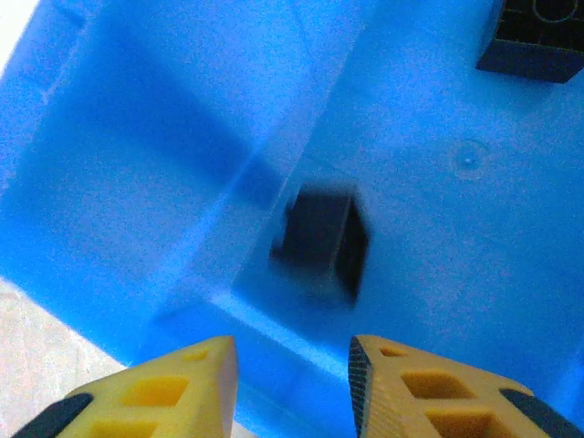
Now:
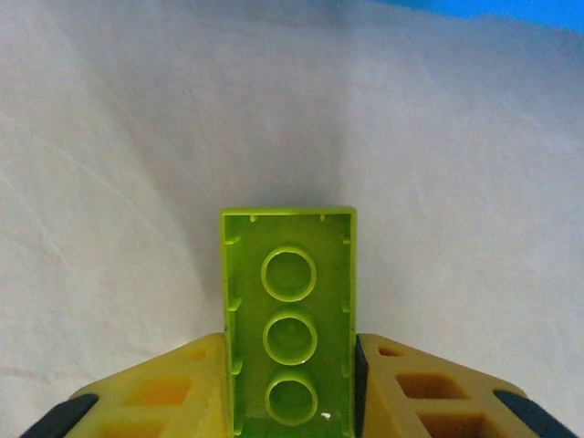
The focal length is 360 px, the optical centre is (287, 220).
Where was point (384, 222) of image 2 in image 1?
out of view
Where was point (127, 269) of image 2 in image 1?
out of view
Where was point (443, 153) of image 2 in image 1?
out of view
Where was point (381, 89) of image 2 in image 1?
out of view
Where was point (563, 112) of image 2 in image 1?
out of view
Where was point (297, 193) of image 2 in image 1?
out of view
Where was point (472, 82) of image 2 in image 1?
out of view
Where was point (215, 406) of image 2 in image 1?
on the gripper
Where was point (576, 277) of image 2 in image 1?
out of view
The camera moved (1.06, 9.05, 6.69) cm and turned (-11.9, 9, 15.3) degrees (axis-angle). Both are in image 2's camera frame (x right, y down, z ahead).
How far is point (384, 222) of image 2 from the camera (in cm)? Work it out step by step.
In image 1: out of view, so can't triangulate
Depth by eye ≈ 9.7 cm
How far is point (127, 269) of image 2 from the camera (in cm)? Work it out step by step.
In image 1: out of view, so can't triangulate
Depth by eye ≈ 10.2 cm
